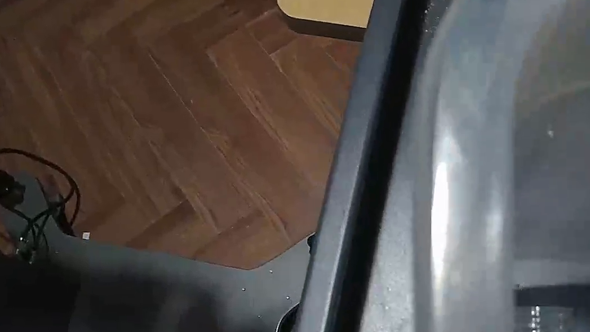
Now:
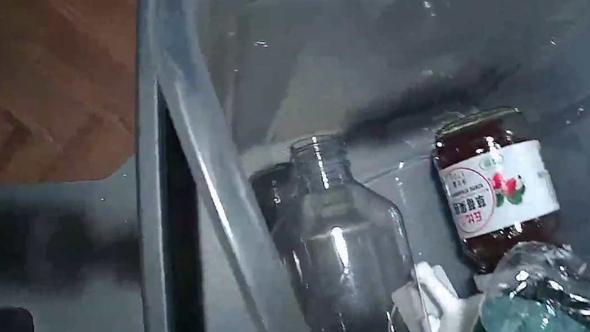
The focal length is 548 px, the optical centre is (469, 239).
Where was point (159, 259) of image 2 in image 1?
out of view
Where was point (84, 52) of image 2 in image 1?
[261, 149]
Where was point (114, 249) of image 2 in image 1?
out of view
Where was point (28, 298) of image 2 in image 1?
out of view
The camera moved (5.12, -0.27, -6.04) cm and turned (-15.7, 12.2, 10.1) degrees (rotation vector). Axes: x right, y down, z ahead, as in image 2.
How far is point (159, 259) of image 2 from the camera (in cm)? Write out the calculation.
Same point in image 1: out of view, so can't triangulate
Depth ~ 23.9 cm
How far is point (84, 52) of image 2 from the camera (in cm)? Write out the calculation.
Same point in image 1: (261, 149)
Lens distortion: too large to triangulate
Depth ~ 95.7 cm
